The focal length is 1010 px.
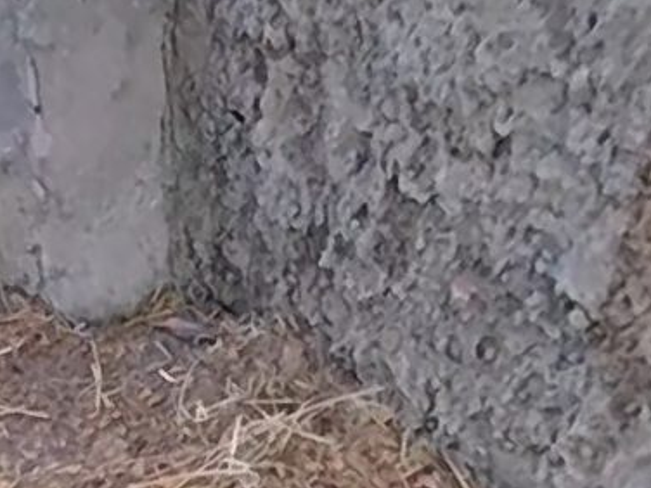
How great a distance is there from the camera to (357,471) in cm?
115.4

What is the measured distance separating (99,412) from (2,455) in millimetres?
129

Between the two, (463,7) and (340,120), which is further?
(340,120)

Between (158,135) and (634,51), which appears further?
(158,135)

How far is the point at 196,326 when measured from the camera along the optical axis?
131.8cm

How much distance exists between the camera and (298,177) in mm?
1211

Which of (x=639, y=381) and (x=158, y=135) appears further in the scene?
(x=158, y=135)

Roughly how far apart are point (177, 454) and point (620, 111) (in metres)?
0.59

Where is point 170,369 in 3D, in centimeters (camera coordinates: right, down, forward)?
(-19.4, 15.7, 124.2)

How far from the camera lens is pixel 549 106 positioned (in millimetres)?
966

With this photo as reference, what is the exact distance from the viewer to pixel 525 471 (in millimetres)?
1107

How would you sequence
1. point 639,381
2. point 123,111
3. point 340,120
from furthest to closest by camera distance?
point 123,111 → point 340,120 → point 639,381

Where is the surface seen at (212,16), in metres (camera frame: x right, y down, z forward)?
(-0.139, -0.272, 1.223)

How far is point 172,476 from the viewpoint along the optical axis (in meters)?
1.12

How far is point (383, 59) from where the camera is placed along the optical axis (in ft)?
3.53

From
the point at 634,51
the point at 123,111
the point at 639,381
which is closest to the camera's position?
the point at 634,51

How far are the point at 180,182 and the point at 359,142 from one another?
1.051ft

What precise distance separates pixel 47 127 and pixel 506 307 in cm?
57.0

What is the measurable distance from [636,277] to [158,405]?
0.56 m

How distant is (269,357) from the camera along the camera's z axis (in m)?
1.24

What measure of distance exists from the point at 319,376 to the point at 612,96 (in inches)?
19.14

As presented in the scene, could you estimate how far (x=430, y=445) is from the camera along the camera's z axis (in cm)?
117.0

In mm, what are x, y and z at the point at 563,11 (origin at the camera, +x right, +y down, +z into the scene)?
(195, -196, 921)
